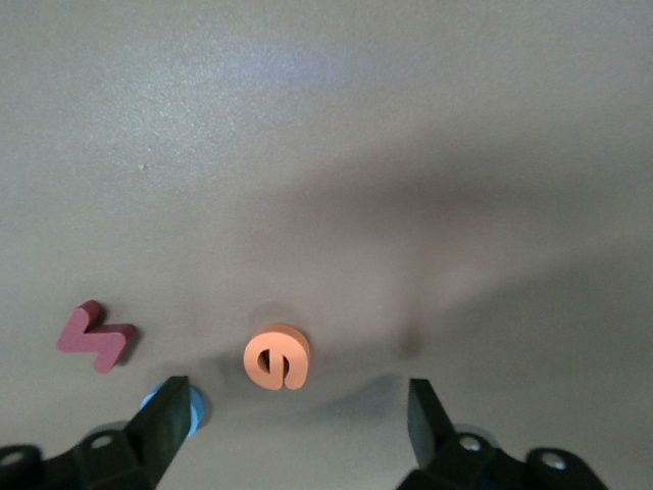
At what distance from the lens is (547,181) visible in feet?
0.456

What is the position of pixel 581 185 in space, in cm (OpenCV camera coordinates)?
(8.9, -2.2, 13.9)

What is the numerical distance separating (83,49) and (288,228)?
9.7 cm

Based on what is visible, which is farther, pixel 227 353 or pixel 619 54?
pixel 227 353

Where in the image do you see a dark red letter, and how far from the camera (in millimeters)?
(95, 337), 157 millimeters

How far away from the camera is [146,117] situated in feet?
0.471

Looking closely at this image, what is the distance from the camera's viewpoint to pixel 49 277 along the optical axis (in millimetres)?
161

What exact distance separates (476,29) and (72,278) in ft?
0.586

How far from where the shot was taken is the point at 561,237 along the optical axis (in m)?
0.143

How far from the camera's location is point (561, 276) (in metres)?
0.147

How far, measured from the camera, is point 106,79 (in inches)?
5.57

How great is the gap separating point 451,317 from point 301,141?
88mm

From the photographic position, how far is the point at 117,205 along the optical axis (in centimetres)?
15.2

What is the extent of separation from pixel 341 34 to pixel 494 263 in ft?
0.323

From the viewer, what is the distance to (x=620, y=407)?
0.517 feet

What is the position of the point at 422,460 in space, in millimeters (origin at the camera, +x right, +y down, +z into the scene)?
(30, 69, 127)

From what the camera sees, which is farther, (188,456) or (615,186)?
(188,456)
